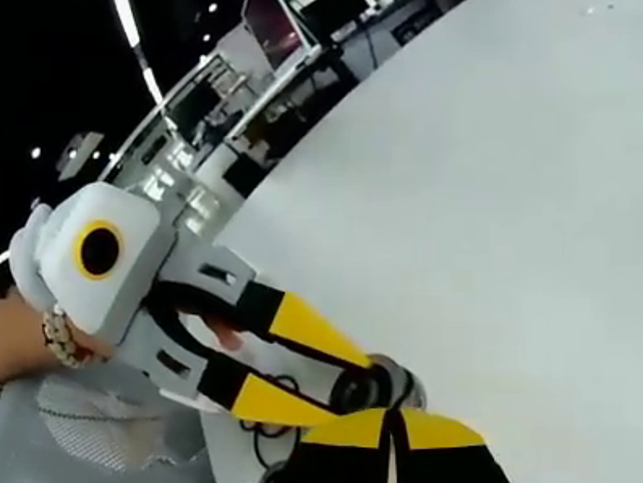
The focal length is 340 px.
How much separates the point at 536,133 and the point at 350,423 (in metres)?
0.21

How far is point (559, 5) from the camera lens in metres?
0.31

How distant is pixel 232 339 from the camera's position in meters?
0.21

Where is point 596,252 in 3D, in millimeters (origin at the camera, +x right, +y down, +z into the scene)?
(118, 5, 113)

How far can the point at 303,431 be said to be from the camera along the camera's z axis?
169 millimetres

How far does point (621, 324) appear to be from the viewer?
8.8 cm

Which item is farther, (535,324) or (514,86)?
(514,86)

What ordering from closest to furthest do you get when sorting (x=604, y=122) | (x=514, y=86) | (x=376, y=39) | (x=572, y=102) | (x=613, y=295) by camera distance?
(x=613, y=295)
(x=604, y=122)
(x=572, y=102)
(x=514, y=86)
(x=376, y=39)

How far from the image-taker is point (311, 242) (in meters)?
0.31

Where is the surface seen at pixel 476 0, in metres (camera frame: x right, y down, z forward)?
(0.336, -0.581, 0.605)

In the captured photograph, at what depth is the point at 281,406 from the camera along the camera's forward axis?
0.13m

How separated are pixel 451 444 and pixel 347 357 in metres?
0.07

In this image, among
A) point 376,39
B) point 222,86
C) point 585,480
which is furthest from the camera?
point 222,86

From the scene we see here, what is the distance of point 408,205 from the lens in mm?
239

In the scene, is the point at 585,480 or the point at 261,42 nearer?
the point at 585,480

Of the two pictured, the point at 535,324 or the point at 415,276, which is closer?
the point at 535,324

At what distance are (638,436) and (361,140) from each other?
1.279 ft

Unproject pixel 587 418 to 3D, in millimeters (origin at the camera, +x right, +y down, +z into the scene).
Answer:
(87, 63, 79)

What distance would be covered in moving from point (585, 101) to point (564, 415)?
207 mm

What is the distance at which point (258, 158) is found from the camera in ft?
12.15

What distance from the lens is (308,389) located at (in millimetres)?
189

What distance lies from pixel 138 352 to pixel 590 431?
0.635 ft

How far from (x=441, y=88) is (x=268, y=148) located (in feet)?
11.72
